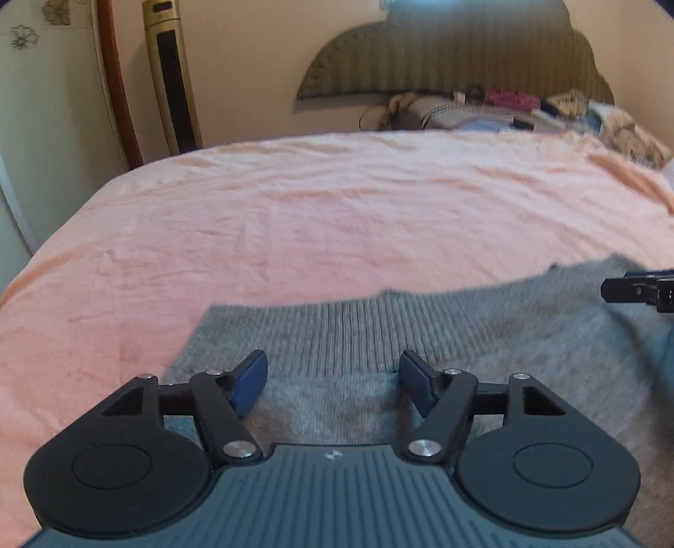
**Do you think the grey knit sweater @ [379, 333] or the spot at [388, 116] is closer to the camera? Tell me briefly.**
the grey knit sweater @ [379, 333]

**Give me the depth of the pink bedsheet @ [337, 219]. (Unit: inches) Tell me briefly.**
Approximately 12.1 in.

**What's the depth of the tall gold tower fan @ [172, 80] in this frame (inches)? Tell me briefly.**
About 31.5 in from the camera.

**Please estimate how far the tall gold tower fan @ [172, 80] lies from the spot at [300, 224]. (Unit: inches) Tell me briefly.**
They're about 36.8 in apart.

